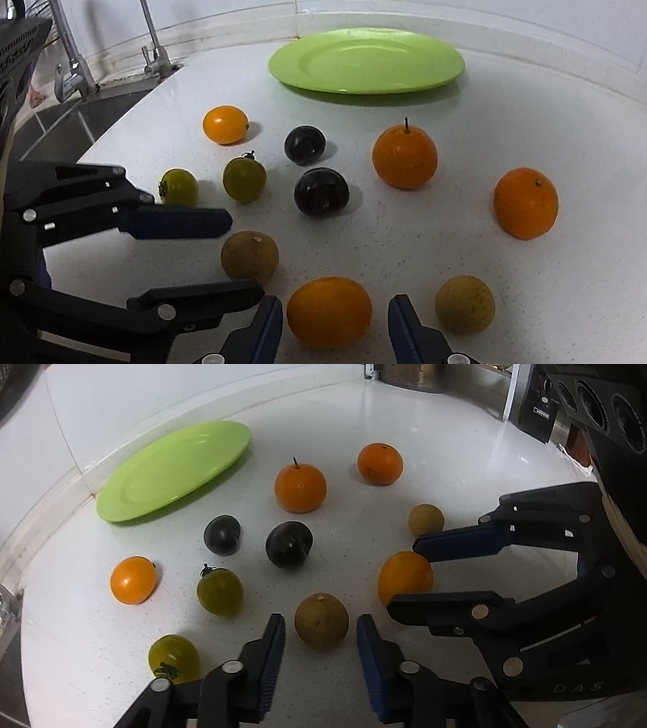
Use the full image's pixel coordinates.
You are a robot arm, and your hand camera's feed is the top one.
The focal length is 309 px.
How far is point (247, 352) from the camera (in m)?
0.080
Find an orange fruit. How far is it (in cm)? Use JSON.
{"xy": [328, 311], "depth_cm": 11.1}
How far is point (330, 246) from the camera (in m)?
0.167
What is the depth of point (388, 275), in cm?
15.3
